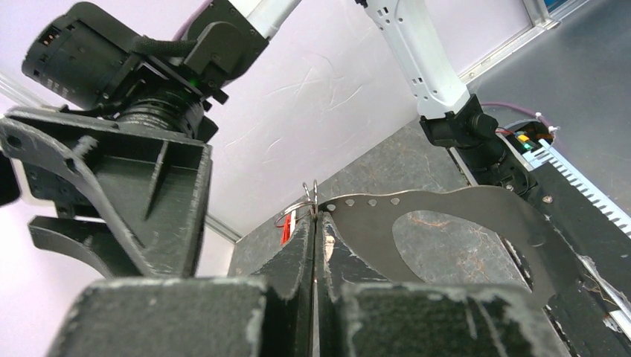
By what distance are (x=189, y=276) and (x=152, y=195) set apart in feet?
0.159

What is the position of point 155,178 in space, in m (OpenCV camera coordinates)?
(-0.084, -0.001, 0.164)

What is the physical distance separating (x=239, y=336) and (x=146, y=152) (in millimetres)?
174

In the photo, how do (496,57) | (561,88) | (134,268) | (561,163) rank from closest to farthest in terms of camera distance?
1. (134,268)
2. (561,163)
3. (561,88)
4. (496,57)

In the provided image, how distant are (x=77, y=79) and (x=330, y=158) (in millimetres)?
717

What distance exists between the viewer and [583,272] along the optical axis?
1.205 ft

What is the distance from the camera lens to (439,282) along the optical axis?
0.481 metres

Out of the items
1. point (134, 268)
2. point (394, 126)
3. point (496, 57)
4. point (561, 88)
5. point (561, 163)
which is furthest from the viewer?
point (394, 126)

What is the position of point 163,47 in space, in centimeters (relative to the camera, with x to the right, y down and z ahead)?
(-11.9, -10.0, 24.2)

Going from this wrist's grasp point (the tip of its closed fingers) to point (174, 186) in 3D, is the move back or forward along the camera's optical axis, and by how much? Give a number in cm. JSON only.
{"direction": "forward", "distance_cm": 2.0}

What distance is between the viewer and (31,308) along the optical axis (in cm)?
59.8

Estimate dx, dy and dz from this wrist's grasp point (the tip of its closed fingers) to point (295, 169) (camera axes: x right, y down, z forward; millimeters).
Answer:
(-72, -46, 785)

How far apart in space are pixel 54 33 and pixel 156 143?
0.124 m

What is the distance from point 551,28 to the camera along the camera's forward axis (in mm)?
658

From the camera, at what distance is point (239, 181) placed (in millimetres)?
959

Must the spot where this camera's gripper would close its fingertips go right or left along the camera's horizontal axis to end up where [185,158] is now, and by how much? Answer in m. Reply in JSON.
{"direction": "left", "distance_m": 0.074}

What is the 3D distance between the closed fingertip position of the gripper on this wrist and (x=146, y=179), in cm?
9.3

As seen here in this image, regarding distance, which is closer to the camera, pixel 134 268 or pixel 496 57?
pixel 134 268

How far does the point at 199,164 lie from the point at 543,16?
816 millimetres

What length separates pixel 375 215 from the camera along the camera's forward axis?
0.152m

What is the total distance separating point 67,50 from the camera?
0.216 meters

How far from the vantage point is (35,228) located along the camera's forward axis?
0.631 ft

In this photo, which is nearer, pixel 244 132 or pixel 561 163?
pixel 561 163

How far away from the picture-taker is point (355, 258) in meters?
0.094

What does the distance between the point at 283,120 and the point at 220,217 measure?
1.340 ft

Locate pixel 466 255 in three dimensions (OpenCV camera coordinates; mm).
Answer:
(218, 113, 477)
